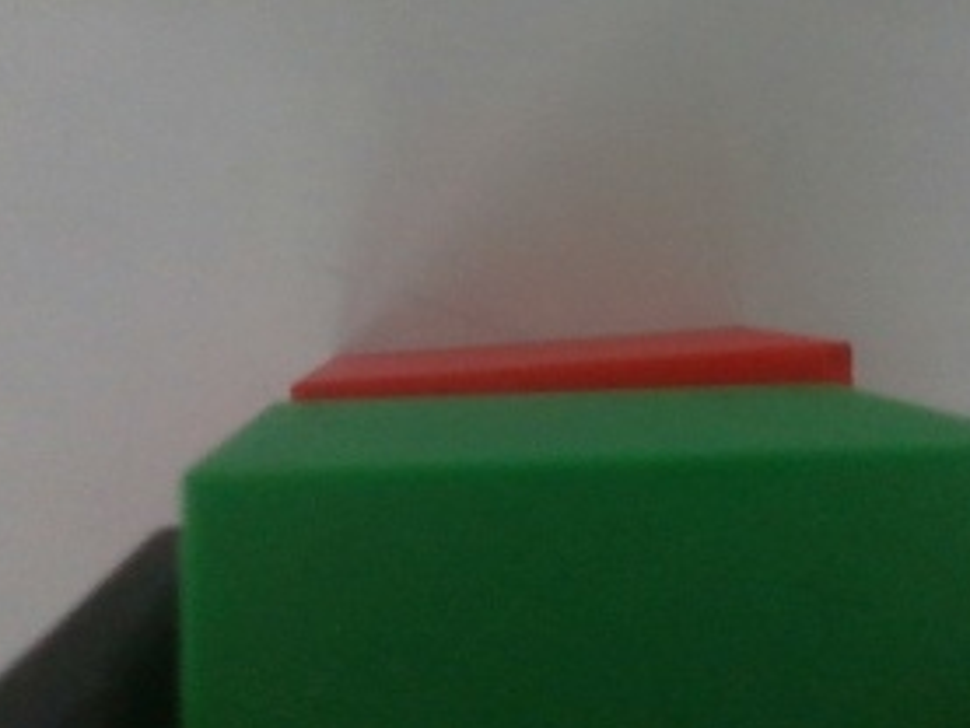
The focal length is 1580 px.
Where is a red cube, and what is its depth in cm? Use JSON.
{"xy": [579, 362], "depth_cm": 17.8}
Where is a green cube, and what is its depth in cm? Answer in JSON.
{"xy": [625, 649], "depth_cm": 9.4}
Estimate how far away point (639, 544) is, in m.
0.095
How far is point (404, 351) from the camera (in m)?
0.188
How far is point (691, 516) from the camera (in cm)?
9.6
